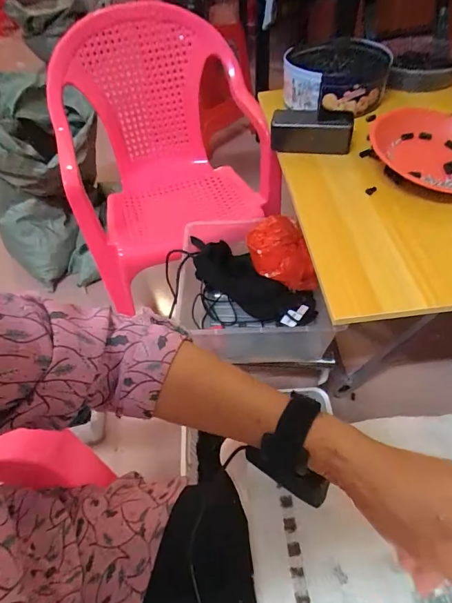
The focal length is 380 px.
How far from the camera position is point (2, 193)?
106.4 cm

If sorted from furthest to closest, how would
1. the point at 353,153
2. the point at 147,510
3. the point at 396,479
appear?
the point at 353,153 > the point at 147,510 > the point at 396,479

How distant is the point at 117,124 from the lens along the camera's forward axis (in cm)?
93.4

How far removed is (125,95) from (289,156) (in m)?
0.489

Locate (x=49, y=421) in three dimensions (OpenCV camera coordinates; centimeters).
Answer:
(-13.8, 9.4, 30.0)

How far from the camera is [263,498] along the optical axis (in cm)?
35.3

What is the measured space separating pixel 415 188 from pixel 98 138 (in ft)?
3.486

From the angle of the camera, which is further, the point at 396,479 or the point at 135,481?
the point at 135,481

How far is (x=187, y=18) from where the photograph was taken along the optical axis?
33.92 inches

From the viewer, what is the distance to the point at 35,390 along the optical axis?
26.0 cm

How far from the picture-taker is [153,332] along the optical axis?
320 millimetres

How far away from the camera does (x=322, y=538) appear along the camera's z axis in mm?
325

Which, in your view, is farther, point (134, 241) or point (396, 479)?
point (134, 241)

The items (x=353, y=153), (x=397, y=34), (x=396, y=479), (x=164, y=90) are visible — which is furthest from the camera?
(x=164, y=90)

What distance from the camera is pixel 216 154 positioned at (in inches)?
71.39

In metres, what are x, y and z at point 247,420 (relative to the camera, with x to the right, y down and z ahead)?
(0.016, 0.088, 0.285)

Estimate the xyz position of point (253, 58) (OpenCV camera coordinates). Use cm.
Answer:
(14.9, -129.5, 205.3)

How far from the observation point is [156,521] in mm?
406

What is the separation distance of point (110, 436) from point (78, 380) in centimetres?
67.5

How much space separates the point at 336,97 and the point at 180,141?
1.560 feet

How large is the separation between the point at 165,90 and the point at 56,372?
0.903 meters

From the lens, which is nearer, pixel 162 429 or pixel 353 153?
pixel 353 153

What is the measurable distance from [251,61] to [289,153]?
1.798 metres
